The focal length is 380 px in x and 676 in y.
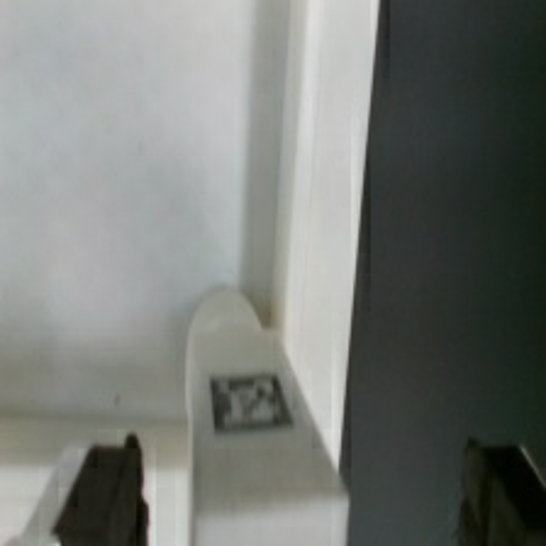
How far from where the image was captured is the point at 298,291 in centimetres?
14.3

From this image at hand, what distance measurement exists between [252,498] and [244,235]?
0.306 feet

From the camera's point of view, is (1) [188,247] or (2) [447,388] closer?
(1) [188,247]

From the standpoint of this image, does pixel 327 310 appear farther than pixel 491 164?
No

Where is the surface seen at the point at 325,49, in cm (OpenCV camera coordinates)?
(1.7, -4.3, 13.6)

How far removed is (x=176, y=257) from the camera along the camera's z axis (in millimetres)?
158

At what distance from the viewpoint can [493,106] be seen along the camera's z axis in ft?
0.609

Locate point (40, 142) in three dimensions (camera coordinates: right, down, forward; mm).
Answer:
(-88, -26, 143)

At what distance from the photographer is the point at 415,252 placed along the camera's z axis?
7.30 inches

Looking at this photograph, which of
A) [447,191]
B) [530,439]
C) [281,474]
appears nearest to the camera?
[281,474]

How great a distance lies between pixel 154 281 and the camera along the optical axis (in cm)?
15.7

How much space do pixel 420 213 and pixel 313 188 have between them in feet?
0.231

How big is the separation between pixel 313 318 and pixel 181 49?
0.078 meters

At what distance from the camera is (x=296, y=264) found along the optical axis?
0.142m

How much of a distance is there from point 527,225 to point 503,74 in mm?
46

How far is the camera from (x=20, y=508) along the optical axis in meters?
0.131

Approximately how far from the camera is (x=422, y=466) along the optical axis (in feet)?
0.653

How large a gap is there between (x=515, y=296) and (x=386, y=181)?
8.2 cm

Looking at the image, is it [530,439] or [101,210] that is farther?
[530,439]

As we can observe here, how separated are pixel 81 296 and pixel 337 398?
103 mm

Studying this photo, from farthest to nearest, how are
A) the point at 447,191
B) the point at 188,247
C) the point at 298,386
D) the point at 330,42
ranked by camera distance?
the point at 447,191
the point at 188,247
the point at 330,42
the point at 298,386

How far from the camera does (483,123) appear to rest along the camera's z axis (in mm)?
186

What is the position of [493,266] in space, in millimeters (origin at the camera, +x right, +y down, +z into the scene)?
(110, -1, 196)
